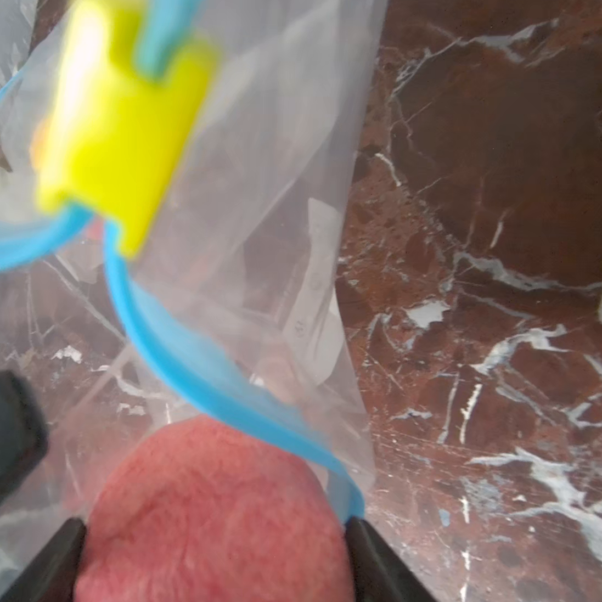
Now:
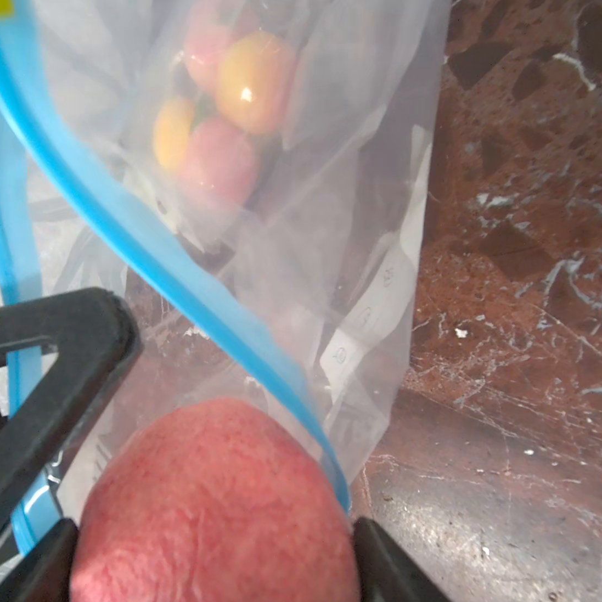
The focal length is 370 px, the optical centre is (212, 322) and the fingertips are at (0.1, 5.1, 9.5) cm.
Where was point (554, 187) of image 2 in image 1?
[374, 255]
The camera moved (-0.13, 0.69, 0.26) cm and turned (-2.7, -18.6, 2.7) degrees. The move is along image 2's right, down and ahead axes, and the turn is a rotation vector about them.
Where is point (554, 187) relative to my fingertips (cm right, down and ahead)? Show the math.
Match in image 1: (374, 255)
Lens distortion: small, but non-square pixels can throw off triangulation
Estimated depth ≈ 18.7 cm
Right of the camera ≈ 17.4 cm
Down from the camera ≈ -6.4 cm
From the fingertips = (right, down, depth) − fingertips = (17.4, -6.4, 18.7) − (0.1, 5.1, 9.5) = (17.3, -11.5, 9.2) cm
Between the fingers? no
